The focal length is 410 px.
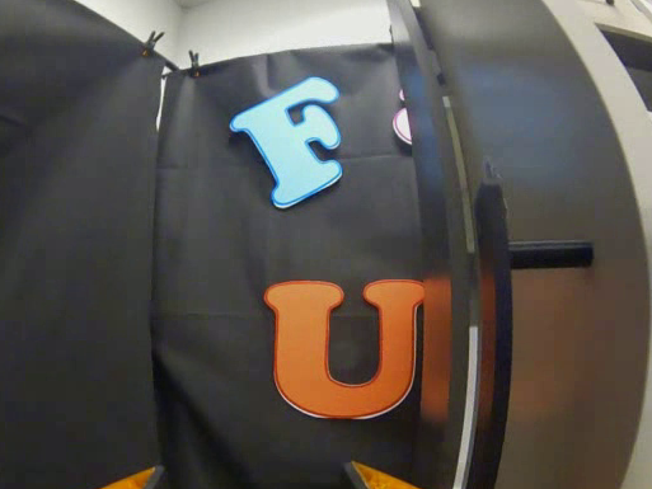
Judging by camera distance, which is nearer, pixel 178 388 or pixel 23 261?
pixel 23 261

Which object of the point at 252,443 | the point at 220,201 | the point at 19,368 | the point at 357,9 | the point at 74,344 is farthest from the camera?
the point at 357,9

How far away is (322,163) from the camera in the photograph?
0.829 metres

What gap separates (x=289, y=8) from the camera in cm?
123.0

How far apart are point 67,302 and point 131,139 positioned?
0.408 m

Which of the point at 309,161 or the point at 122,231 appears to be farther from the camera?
the point at 309,161

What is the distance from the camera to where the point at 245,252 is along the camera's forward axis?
2.621 ft

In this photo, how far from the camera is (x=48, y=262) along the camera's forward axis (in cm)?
54.3

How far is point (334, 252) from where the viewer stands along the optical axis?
0.775 meters

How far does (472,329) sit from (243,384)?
0.544 meters

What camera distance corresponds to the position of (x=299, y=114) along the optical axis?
0.878 meters

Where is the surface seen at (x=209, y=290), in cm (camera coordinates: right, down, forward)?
(-22.8, 10.0, 76.6)

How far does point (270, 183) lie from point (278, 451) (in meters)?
0.617

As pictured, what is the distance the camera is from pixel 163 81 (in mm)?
911

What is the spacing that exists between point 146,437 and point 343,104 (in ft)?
2.922

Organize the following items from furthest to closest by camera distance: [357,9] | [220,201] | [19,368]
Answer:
[357,9] → [220,201] → [19,368]

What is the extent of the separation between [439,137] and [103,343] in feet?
2.079

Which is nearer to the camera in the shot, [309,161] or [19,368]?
[19,368]

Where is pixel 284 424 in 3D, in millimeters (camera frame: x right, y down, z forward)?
(-71, 384, 691)

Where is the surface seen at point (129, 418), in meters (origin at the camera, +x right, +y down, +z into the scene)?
(-0.360, 0.362, 0.621)

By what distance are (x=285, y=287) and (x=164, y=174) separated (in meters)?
0.394

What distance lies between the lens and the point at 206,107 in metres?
0.907

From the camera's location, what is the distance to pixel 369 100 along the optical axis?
0.846m
